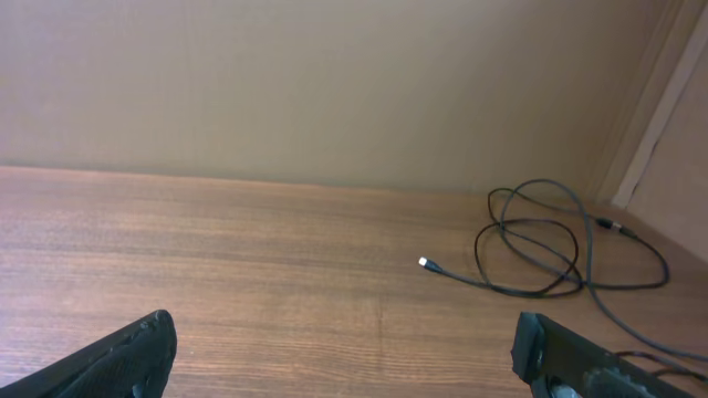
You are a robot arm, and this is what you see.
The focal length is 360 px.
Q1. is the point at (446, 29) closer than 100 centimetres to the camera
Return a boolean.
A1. true

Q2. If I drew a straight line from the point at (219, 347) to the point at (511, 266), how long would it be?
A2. 35.2 centimetres

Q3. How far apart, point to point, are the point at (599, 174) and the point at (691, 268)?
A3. 22.6 centimetres

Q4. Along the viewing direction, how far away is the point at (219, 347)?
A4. 30.9 centimetres

